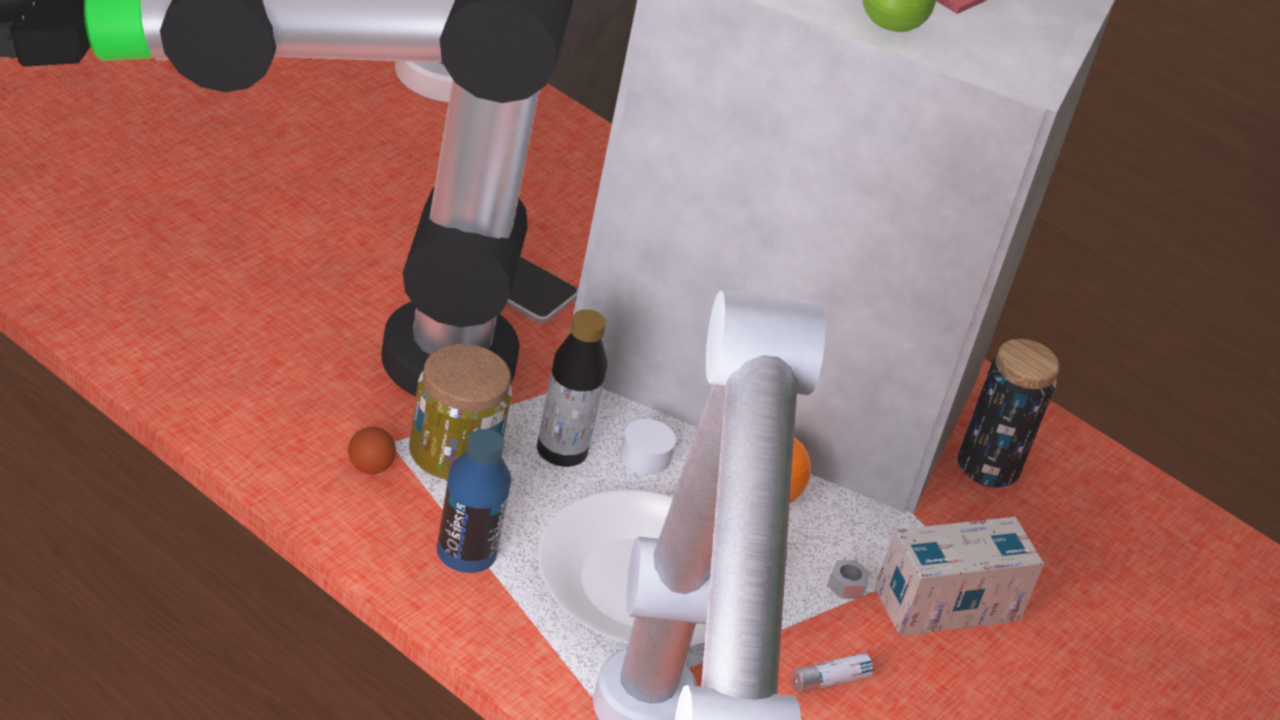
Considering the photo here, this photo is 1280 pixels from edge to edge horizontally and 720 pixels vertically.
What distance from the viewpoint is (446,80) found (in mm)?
2427

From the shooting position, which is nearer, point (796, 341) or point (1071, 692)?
point (796, 341)

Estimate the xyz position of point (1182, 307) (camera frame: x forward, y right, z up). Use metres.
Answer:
(4.030, 0.994, 0.096)

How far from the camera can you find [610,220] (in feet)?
6.589

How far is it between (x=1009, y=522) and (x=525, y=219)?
525 millimetres

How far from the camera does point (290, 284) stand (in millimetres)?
2161

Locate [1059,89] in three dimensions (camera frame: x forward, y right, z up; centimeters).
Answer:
(180.6, 34.5, 22.2)

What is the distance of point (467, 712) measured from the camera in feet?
9.841

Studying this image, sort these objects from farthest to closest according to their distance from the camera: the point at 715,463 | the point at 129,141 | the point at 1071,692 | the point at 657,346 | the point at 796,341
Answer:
the point at 129,141, the point at 657,346, the point at 1071,692, the point at 715,463, the point at 796,341

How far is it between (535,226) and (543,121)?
19.7 cm

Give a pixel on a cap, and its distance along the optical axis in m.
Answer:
(647, 446), 2.033 m

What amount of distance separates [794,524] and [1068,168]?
8.064ft

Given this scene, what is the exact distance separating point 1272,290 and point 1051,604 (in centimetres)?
229.5

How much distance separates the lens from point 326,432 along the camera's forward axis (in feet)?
6.593

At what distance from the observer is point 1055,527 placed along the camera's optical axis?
6.850 ft

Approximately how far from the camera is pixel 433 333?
204.8 centimetres

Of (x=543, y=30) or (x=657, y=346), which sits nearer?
(x=543, y=30)

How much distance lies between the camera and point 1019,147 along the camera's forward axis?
180.4 cm
